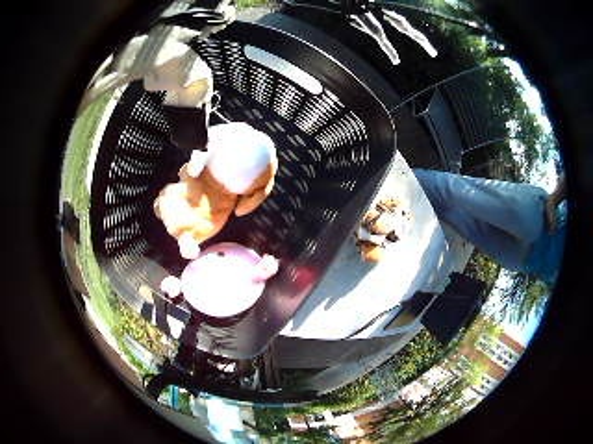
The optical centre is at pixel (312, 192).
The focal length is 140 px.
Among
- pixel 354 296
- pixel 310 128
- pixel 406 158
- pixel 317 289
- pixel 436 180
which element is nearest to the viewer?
pixel 310 128

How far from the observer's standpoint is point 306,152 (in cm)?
22.4

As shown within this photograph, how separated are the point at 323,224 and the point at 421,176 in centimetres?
66.9

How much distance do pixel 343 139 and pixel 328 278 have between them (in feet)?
0.93

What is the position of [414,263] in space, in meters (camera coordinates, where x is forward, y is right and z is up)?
(0.397, 0.373, -0.212)

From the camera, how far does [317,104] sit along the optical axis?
0.15 m

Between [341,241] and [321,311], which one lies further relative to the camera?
[321,311]

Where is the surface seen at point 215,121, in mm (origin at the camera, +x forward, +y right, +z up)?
(174, -150, 133)

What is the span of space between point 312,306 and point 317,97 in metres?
0.41

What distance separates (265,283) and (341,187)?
0.18 m

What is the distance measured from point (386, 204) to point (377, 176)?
0.508 ft

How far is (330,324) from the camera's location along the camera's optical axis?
343 millimetres

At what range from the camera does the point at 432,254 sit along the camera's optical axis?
0.44m

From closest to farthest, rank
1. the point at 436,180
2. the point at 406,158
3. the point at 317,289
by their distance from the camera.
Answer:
the point at 317,289 < the point at 436,180 < the point at 406,158

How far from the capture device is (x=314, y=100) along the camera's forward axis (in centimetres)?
14.3

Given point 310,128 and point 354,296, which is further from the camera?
point 354,296

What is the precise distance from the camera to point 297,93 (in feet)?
0.47

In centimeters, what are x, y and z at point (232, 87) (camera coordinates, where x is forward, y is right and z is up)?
(16.6, -12.7, 19.3)

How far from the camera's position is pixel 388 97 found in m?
0.82

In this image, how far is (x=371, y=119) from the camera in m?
0.12

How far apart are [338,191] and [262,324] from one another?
0.680 ft

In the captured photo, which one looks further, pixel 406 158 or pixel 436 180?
pixel 406 158

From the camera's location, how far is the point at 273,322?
129 mm
